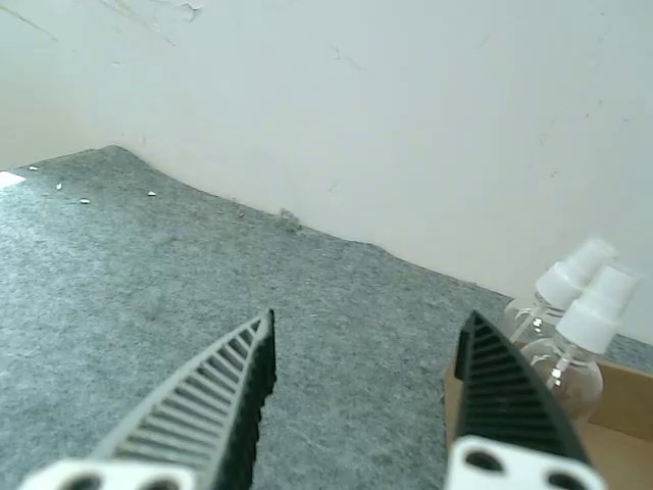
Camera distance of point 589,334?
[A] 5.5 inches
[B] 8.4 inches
[B] 8.4 inches
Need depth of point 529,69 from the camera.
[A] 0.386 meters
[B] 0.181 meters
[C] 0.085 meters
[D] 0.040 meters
[A] 0.386 meters
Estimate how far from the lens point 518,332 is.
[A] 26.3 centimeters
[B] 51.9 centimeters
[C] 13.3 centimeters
[A] 26.3 centimeters
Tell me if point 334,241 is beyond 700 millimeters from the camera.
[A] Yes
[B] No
[B] No
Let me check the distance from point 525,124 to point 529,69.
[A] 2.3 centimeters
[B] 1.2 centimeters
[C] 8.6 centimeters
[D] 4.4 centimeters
[D] 4.4 centimeters
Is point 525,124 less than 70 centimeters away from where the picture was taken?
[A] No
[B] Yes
[B] Yes
